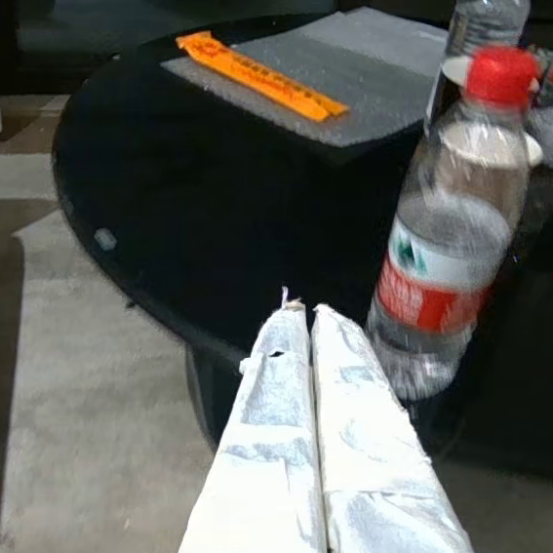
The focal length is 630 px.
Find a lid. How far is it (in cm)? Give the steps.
Location: (504, 65)
Endpoints: (469, 68), (532, 82)
Size in the image = sqrt((532 - 469)^2 + (82 - 68)^2) = 65 px
Real size ≈ 2.9 cm
Distance = focal length * real size / size in the image = 630 * 2.9 / 65 = 28.1 cm
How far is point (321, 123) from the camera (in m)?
0.723
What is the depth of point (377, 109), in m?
0.764
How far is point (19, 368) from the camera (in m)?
1.006
